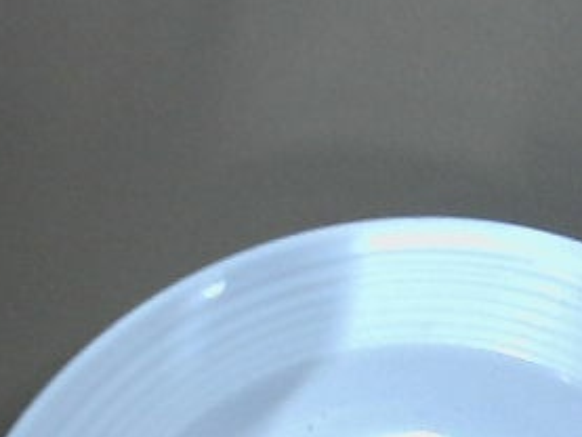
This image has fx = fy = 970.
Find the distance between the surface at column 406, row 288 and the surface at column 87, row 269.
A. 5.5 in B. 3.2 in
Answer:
B
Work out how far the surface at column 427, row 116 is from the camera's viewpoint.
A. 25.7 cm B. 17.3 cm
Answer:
A
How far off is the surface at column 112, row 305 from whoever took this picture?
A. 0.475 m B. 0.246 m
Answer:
B
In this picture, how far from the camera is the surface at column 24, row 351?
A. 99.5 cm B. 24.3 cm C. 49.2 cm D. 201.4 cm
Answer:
B
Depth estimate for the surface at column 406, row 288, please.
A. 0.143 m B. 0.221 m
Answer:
B
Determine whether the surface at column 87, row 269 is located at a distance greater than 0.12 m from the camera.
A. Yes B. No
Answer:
A
